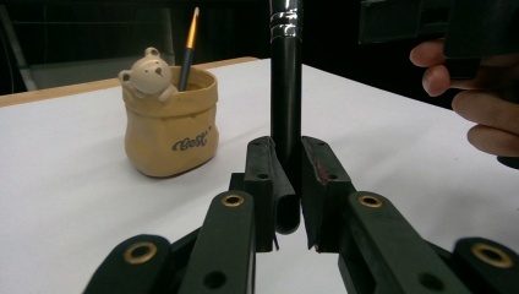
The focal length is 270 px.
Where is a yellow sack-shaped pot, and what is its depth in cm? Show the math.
Location: (171, 131)
Edges: (127, 124), (214, 120)
Span in the image = √((214 − 127)² + (124 − 120)²) = 87 px
Actual span ≈ 7.1 cm
Distance from the camera = focal length × actual span / span in the image = 270 × 7.1 / 87 = 22.0 cm
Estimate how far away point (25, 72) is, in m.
1.274
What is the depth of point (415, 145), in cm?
32.7
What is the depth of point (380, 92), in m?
0.479
